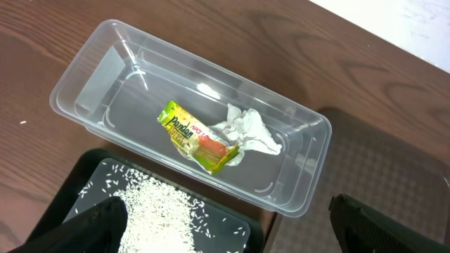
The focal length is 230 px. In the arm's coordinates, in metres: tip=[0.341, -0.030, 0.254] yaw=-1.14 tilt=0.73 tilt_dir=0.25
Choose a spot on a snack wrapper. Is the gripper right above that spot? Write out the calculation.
Snack wrapper: at (200, 146)
Where the gripper would land: (197, 192)
Error right in the image ~ 0.001 m
Error up in the image ~ 0.065 m
Image right, in the arm's axes = (cos(yaw), sin(yaw)) = (cos(-1.14), sin(-1.14)) = (0.418, -0.909)
Image up, in the arm's axes = (-sin(yaw), cos(yaw)) = (0.909, 0.418)
Move = error right * image right + error up * image up = 0.001 * (0.418, -0.909) + 0.065 * (0.909, 0.418) = (0.060, 0.026) m
New position = tip + move = (0.341, -0.030) + (0.060, 0.026) = (0.401, -0.004) m
Length of the move = sqrt(0.060**2 + 0.026**2) = 0.065 m
Lined up (within 0.02 m)? 0.065 >= 0.02, so no
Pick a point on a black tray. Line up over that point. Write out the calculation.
Black tray: at (60, 211)
Where the gripper would land: (197, 192)
Error right in the image ~ -0.183 m
Error up in the image ~ -0.028 m
Image right, in the arm's axes = (cos(yaw), sin(yaw)) = (cos(-1.14), sin(-1.14)) = (0.418, -0.909)
Image up, in the arm's axes = (-sin(yaw), cos(yaw)) = (0.909, 0.418)
Move = error right * image right + error up * image up = -0.183 * (0.418, -0.909) + (-0.028) * (0.909, 0.418) = (-0.102, 0.155) m
New position = tip + move = (0.341, -0.030) + (-0.102, 0.155) = (0.239, 0.125) m
Length of the move = sqrt((-0.102)**2 + 0.155**2) = 0.186 m
Lined up before the move (within 0.02 m)? 0.186 >= 0.02, so no
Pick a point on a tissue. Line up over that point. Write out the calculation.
Tissue: at (242, 129)
Where the gripper would land: (197, 192)
Error right in the image ~ 0.061 m
Error up in the image ~ 0.091 m
Image right, in the arm's axes = (cos(yaw), sin(yaw)) = (cos(-1.14), sin(-1.14)) = (0.418, -0.909)
Image up, in the arm's axes = (-sin(yaw), cos(yaw)) = (0.909, 0.418)
Move = error right * image right + error up * image up = 0.061 * (0.418, -0.909) + 0.091 * (0.909, 0.418) = (0.108, -0.017) m
New position = tip + move = (0.341, -0.030) + (0.108, -0.017) = (0.449, -0.047) m
Length of the move = sqrt(0.108**2 + (-0.017)**2) = 0.109 m
Lined up before the move (within 0.02 m)? 0.109 >= 0.02, so no
